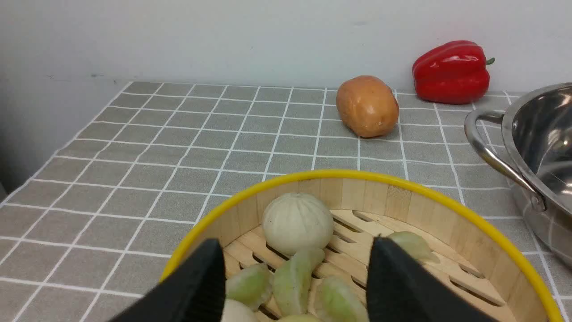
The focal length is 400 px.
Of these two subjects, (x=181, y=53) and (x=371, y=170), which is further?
(x=181, y=53)

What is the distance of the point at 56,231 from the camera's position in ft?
1.104

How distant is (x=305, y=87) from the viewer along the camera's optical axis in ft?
1.818

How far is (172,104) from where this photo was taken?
0.514 metres

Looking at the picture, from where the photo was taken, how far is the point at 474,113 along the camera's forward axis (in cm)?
33.5

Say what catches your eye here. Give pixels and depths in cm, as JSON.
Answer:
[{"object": "steamer", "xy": [357, 175], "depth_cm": 32.0}, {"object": "pot", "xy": [536, 134], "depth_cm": 37.1}]

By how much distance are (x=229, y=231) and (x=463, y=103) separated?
1.132 ft

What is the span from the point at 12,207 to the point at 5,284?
0.303 ft

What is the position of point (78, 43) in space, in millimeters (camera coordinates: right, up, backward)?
(-282, 165, -548)

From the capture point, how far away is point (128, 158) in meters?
0.420

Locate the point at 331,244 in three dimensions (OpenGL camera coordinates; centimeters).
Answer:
(3.3, -6.0, -30.7)

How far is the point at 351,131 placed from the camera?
454 mm

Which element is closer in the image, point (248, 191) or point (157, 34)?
point (248, 191)

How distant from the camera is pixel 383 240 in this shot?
0.365 feet

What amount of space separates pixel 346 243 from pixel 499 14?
0.349 m

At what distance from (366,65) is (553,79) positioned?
23.4cm

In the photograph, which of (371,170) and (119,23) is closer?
(371,170)

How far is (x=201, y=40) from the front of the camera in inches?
20.89
